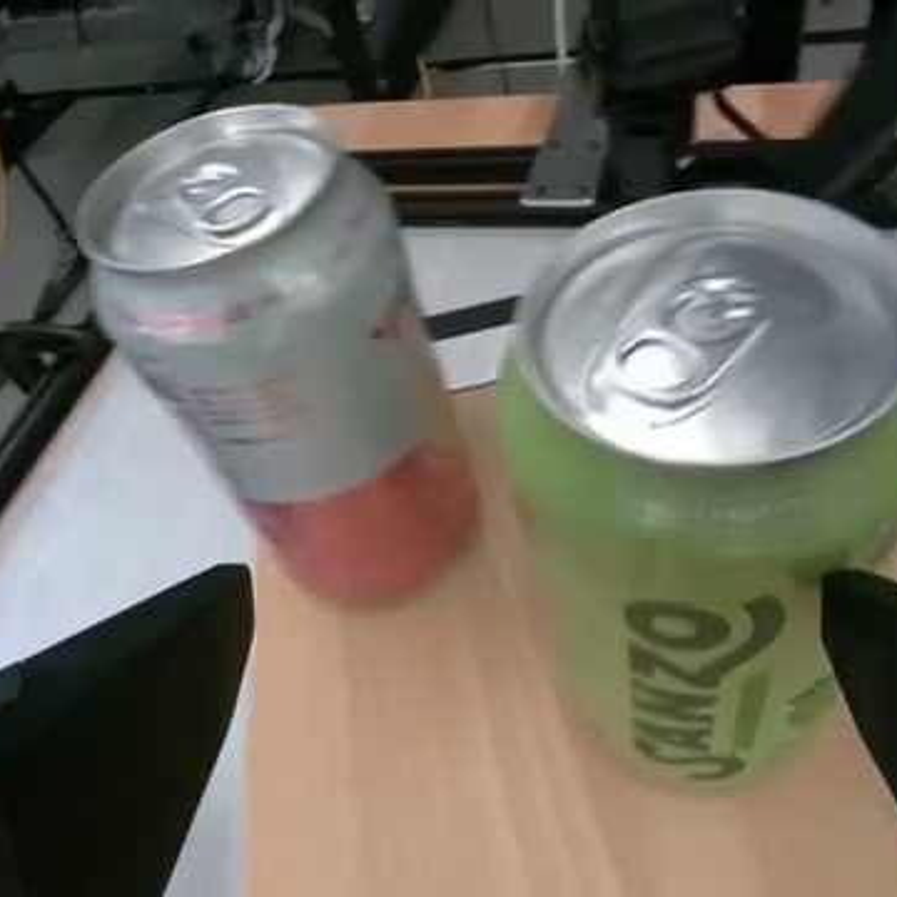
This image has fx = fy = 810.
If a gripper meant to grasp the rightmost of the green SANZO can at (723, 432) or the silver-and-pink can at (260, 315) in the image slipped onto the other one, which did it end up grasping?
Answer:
The silver-and-pink can
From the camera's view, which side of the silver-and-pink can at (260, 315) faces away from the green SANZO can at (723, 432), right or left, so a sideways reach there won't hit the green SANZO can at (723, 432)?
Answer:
Left
